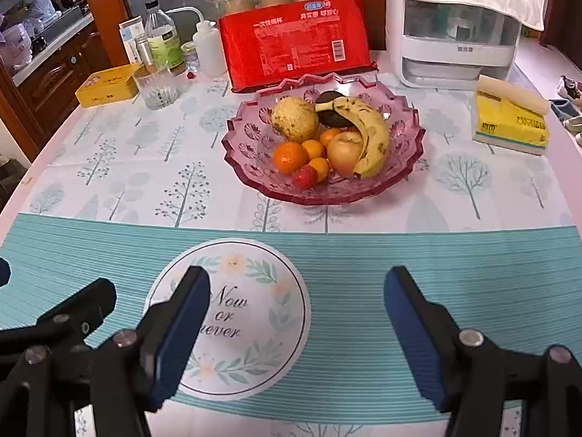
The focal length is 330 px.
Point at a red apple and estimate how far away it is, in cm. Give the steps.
Position in the image: (344, 148)
Opposite edges: (335, 171), (351, 132)
Apparent size = √((351 - 335)² + (171 - 132)²) = 42 px
True size ≈ 5.7 cm
Distance from the camera = focal length × true size / apparent size = 330 × 5.7 / 42 = 44.8 cm
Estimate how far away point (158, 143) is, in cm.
57.6
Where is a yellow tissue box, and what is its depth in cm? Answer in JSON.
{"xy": [501, 123], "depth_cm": 44.9}
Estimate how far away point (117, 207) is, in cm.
47.9
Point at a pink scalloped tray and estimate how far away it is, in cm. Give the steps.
Position in the image: (251, 141)
Opposite edges: (223, 143), (423, 135)
Apparent size = √((423 - 223)² + (143 - 135)²) = 200 px
True size ≈ 27.2 cm
Distance from the camera = focal length × true size / apparent size = 330 × 27.2 / 200 = 44.9 cm
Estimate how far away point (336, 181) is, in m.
0.466
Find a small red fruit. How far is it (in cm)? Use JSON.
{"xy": [305, 177], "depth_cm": 42.3}
